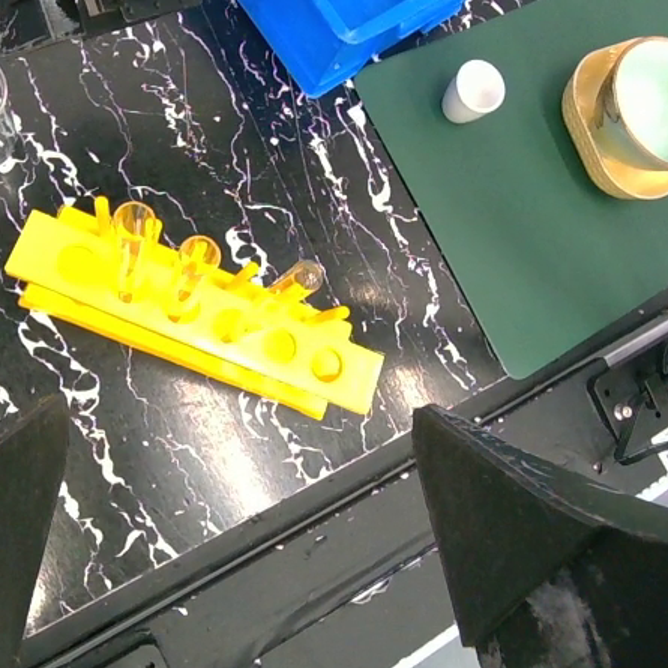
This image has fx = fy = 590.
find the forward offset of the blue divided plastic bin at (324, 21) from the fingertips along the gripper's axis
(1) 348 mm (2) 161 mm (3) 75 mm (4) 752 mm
1
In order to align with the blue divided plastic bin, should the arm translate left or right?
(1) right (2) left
1
